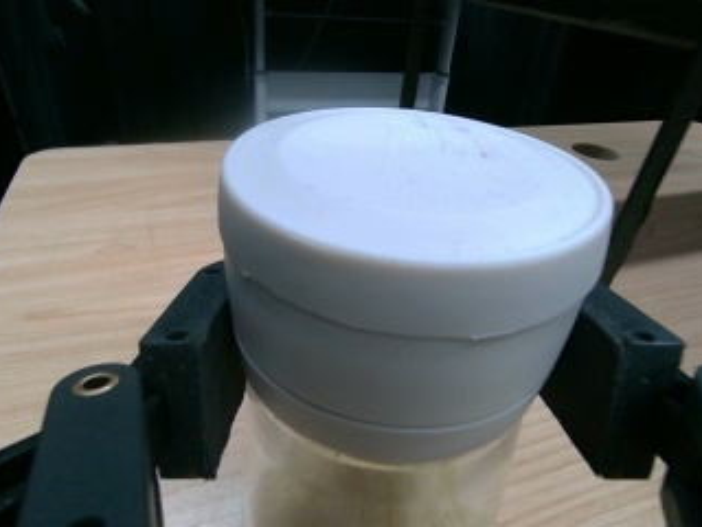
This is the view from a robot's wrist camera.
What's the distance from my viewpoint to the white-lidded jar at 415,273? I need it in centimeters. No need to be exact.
5 centimeters

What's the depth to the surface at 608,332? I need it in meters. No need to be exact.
0.07 meters

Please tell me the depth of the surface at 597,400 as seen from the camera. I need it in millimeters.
75 millimeters

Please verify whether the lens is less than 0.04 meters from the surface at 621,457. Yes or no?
no

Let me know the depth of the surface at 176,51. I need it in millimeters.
1664 millimeters

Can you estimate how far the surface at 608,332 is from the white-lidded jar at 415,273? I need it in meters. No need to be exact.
0.04 meters

